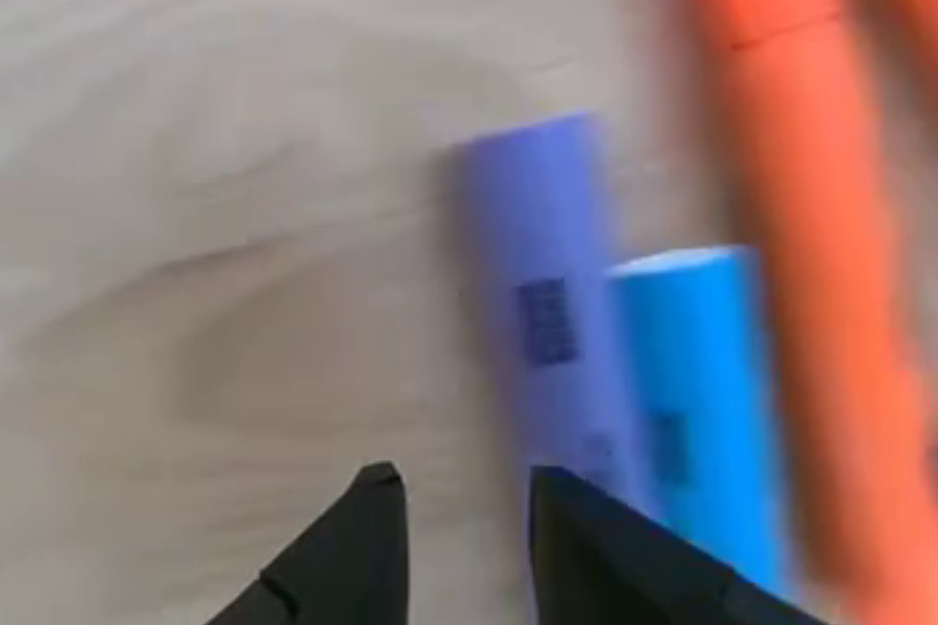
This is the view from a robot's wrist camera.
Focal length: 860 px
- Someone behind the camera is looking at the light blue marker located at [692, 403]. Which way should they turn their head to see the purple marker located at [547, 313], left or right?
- left
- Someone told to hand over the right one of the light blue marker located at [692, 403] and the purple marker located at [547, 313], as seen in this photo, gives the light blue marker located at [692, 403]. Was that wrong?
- no
